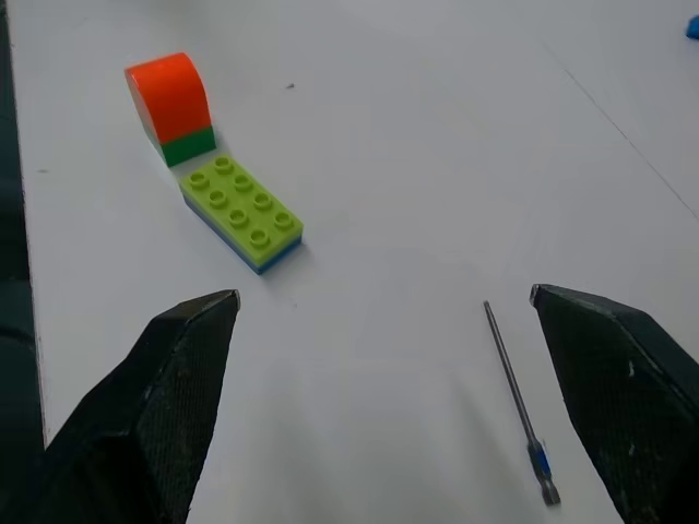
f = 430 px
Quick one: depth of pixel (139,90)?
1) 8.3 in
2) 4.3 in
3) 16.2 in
1
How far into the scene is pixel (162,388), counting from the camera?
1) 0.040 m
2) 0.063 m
2
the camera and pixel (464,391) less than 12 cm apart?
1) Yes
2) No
2
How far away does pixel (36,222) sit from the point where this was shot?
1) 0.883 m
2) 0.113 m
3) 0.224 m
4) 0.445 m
3
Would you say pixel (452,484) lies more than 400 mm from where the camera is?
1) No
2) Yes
1
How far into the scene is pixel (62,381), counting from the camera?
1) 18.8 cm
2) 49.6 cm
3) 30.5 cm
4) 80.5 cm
1
